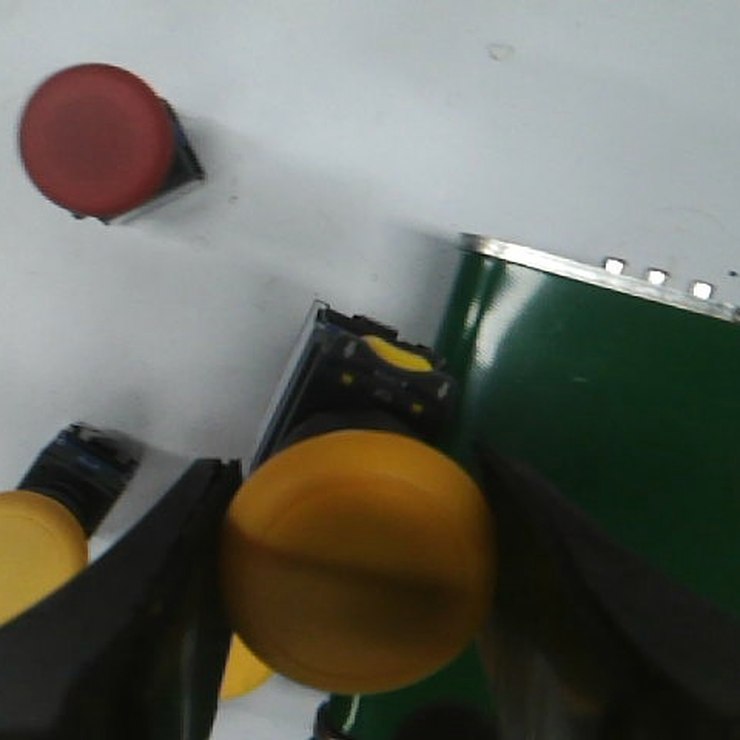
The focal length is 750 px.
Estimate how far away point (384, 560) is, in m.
0.101
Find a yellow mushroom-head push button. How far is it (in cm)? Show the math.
Position in the image: (359, 540)
Edges: (221, 561), (494, 561)
Size in pixels = 494 - 221 = 273 px
Actual size ≈ 3.8 cm
Depth = focal length * actual size / size in pixels = 750 * 3.8 / 273 = 10.4 cm
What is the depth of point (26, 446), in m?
0.274
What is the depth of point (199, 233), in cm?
27.2
